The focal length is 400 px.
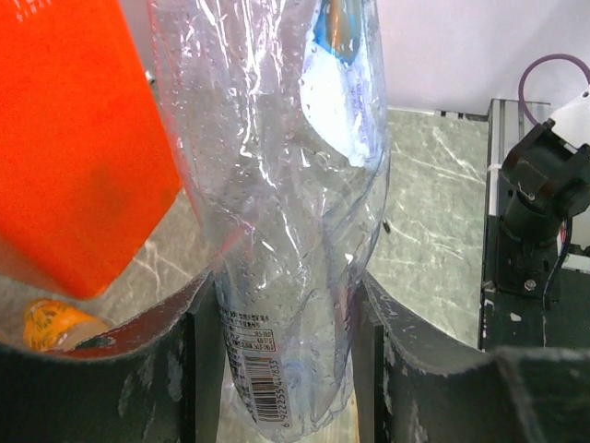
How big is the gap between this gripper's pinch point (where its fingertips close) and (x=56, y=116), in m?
0.35

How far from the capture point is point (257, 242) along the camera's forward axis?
10.6cm

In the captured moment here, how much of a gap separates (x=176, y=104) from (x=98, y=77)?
0.38 m

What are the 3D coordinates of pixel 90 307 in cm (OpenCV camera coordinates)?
(-25.5, 10.8, 50.4)

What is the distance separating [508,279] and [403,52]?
420mm

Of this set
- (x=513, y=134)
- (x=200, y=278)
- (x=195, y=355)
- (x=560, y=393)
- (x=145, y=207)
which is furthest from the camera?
(x=513, y=134)

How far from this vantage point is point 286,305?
0.365 ft

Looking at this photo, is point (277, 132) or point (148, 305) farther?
point (148, 305)

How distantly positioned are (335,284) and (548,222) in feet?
1.41

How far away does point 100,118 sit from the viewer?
439mm

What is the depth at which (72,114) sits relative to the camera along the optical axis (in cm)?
40.3

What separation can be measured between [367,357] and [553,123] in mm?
403

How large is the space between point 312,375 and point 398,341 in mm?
55

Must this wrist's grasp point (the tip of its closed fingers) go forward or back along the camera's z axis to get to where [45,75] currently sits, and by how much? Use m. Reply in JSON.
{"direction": "forward", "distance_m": 0.217}

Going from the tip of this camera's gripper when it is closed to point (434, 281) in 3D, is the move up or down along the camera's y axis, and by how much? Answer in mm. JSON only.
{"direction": "down", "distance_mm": 53}

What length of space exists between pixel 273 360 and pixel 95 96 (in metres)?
0.41

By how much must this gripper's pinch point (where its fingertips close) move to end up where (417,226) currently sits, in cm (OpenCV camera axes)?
(16.5, -1.2, 38.0)

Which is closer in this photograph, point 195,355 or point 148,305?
point 195,355

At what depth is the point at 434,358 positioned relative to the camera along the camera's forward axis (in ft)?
0.21

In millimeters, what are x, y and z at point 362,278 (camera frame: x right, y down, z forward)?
(21, 17, 122)

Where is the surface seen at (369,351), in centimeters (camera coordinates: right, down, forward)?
(1.8, 3.1, 9.4)

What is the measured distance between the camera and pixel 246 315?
113 millimetres

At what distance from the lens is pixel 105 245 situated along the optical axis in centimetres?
49.3

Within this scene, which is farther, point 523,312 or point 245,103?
point 523,312

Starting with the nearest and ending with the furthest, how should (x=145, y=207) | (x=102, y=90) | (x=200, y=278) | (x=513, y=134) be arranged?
(x=200, y=278) → (x=102, y=90) → (x=145, y=207) → (x=513, y=134)

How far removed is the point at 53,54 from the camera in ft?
1.21

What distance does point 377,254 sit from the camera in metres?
0.51
